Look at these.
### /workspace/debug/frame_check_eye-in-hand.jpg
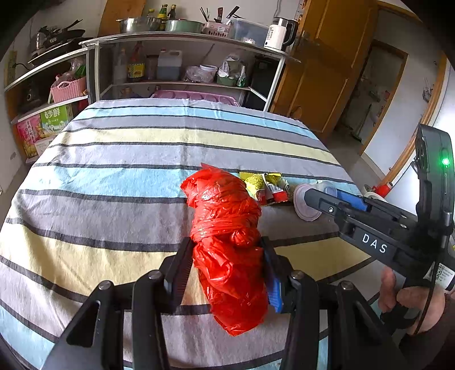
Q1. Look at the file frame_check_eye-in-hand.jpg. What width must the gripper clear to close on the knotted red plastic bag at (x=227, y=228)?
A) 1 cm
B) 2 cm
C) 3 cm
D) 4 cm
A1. D) 4 cm

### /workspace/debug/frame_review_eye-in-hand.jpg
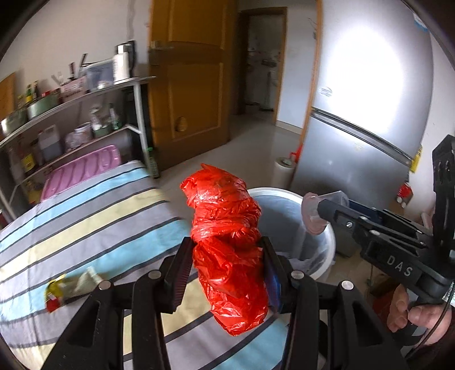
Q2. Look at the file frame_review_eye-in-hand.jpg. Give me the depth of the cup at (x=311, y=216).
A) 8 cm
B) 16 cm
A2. B) 16 cm

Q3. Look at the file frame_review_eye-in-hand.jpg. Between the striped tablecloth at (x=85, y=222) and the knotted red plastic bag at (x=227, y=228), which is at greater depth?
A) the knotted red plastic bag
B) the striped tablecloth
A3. B) the striped tablecloth

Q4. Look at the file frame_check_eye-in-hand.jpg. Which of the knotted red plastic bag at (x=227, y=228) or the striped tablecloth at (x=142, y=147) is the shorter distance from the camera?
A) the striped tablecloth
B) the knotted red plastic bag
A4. B) the knotted red plastic bag

